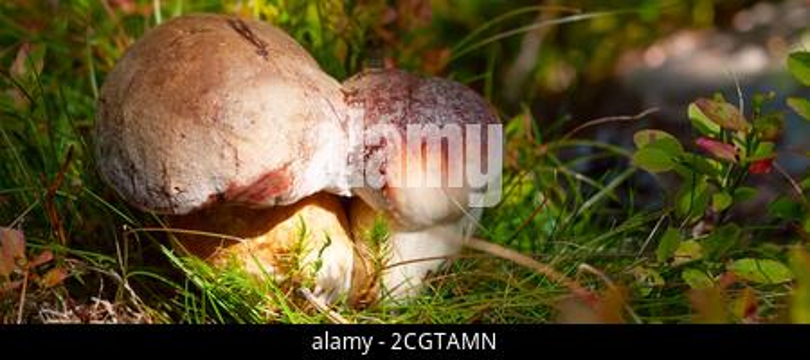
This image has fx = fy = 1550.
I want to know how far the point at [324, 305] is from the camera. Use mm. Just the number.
649
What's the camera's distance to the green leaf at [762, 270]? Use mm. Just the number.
625
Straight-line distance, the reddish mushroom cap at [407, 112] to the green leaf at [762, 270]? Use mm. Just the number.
157
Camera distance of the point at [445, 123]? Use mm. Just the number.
636
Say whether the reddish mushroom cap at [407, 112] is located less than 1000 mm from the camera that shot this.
Yes
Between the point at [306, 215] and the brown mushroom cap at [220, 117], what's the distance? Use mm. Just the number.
68
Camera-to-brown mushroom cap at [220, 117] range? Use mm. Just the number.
596
